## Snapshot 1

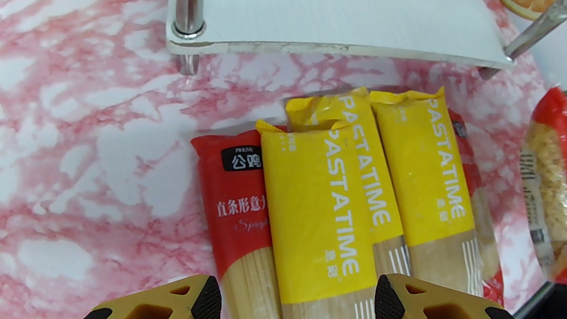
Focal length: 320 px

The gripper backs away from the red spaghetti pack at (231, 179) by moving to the right.
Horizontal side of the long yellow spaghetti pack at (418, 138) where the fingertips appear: left
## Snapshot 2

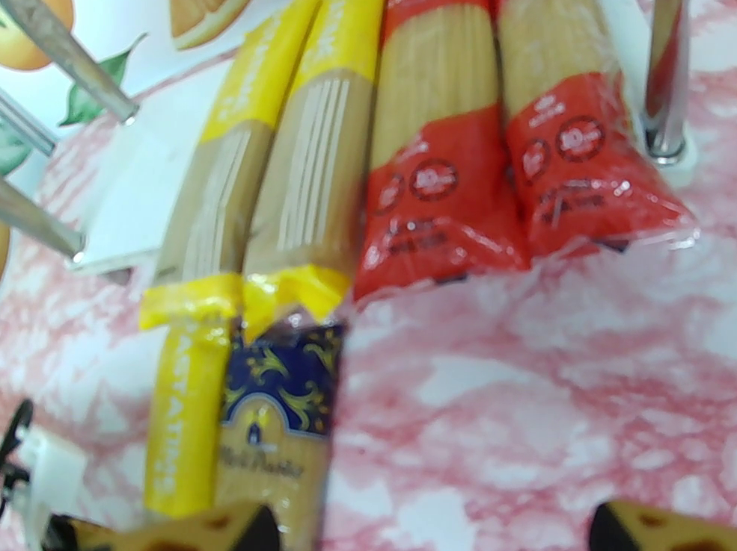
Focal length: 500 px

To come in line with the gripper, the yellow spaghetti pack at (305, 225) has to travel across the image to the right.
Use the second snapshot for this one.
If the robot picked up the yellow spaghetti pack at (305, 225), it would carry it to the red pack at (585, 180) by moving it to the right in the frame.
